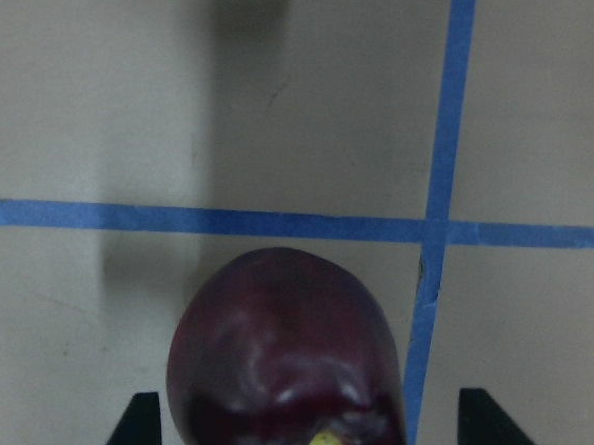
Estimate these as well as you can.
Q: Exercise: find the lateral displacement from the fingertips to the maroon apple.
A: 0.3 inches to the left.
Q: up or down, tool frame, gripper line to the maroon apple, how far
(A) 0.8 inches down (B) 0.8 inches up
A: B
